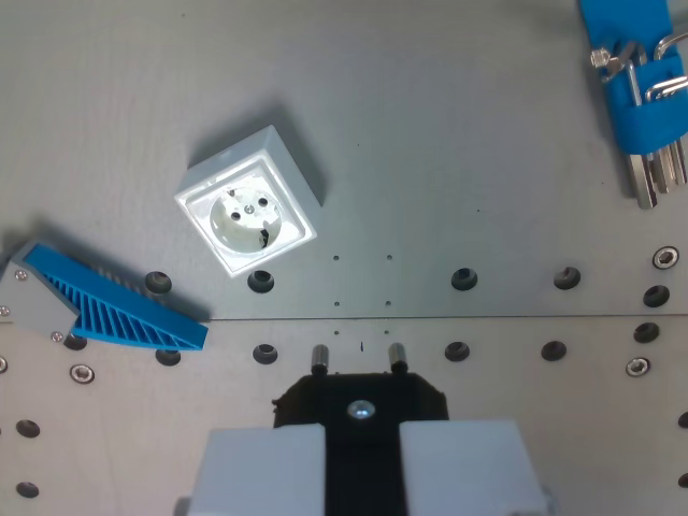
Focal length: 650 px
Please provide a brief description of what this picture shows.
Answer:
A gripper is positioned above a metal surface with drilled holes, on which lie a power socket, a set of hex keys in a holder and a ribbed, wedge-shaped object.
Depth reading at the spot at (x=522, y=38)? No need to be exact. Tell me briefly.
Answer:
The camera is 15 inches from the spot at (x=522, y=38).
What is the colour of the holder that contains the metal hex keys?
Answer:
The holder is blue.
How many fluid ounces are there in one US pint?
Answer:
There are 16 US fluid ounces in one US pint.
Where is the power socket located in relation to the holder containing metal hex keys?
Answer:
To its left.
